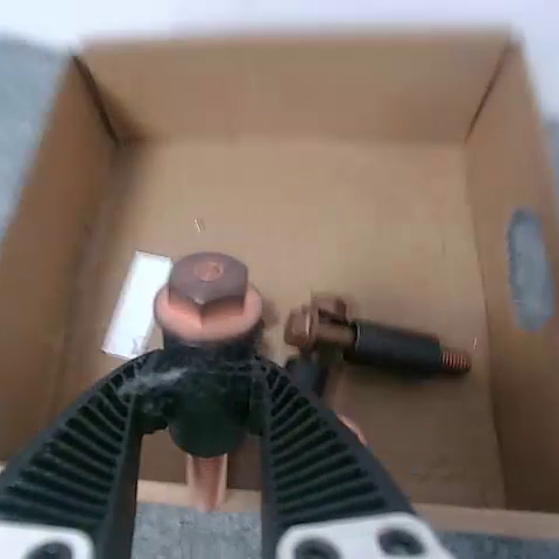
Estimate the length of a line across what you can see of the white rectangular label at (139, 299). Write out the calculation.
Real size ~ 5.1 cm
Edges: (120, 356), (155, 255)
Size in pixels = sqrt((155 - 120)**2 + (356 - 255)**2) = 107 px
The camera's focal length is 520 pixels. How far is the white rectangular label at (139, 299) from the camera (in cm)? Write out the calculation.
Depth = focal length * real size / size in pixels = 520 * 5.1 / 107 = 24.8 cm
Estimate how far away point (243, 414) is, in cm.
12.1
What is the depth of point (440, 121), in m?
0.255
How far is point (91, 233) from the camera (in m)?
0.257
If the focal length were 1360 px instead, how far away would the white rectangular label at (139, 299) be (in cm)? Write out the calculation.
Depth = focal length * real size / size in pixels = 1360 * 5.1 / 107 = 64.8 cm
